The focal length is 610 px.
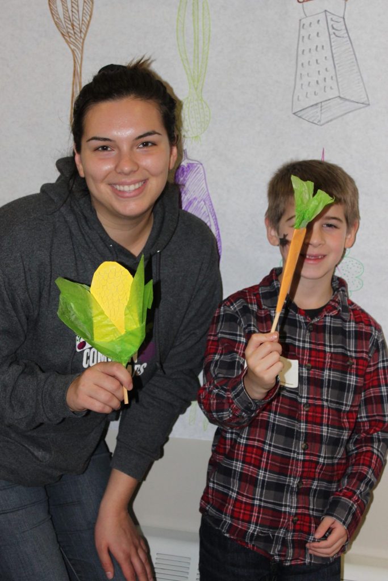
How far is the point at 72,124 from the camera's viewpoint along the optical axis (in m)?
1.36

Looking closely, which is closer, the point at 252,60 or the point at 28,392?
the point at 28,392

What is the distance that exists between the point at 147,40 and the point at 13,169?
51cm

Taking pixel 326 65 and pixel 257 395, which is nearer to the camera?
pixel 257 395

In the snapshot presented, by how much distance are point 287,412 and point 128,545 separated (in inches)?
20.1

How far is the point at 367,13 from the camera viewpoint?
1.42 meters

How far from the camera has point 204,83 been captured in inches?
60.5

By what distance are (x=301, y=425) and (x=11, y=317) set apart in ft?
2.20

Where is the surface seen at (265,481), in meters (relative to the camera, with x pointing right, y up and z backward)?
(0.16, -0.42, -1.34)

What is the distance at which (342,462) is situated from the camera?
1.38 m

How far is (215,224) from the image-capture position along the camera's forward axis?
1594 mm

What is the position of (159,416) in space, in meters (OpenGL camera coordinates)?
(-0.09, -0.31, -1.51)

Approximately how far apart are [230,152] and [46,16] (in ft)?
2.04

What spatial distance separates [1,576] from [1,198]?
98cm

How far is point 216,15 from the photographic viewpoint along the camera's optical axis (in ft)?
4.93

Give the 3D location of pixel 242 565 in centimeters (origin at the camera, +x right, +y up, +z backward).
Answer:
(11, -60, -133)

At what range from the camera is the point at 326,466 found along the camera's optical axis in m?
1.35

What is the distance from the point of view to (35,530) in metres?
1.35

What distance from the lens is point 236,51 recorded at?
1.50m

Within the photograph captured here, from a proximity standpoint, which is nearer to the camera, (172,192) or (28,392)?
(28,392)

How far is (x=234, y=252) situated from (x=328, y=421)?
50cm
